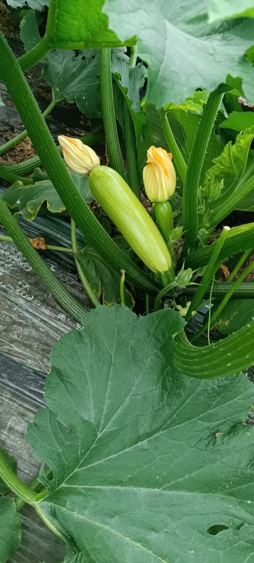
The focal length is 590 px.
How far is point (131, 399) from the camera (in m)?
0.73
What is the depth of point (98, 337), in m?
0.75
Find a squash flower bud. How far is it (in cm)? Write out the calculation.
Pixel: (159, 175)
Opposite edges: (158, 148), (160, 201)
Apparent size = √((160 - 158)² + (201 - 148)²) = 53 px
True size ≈ 7.3 cm
Distance from the camera = focal length · true size / apparent size = 590 · 7.3 / 53 = 81.3 cm
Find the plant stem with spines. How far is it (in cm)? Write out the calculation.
Pixel: (198, 167)
Opposite edges: (187, 244), (211, 92)
Apparent size = √((211 - 187)² + (244 - 92)²) = 154 px
True size ≈ 19.8 cm
Distance from the camera = focal length · true size / apparent size = 590 · 19.8 / 154 = 75.9 cm
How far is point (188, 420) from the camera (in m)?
0.73
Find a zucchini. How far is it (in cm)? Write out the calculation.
Pixel: (130, 218)
Opposite edges: (95, 168), (167, 271)
Apparent size = √((167 - 95)² + (271 - 168)²) = 126 px
True size ≈ 17.6 cm
Distance from the camera = focal length · true size / apparent size = 590 · 17.6 / 126 = 82.4 cm
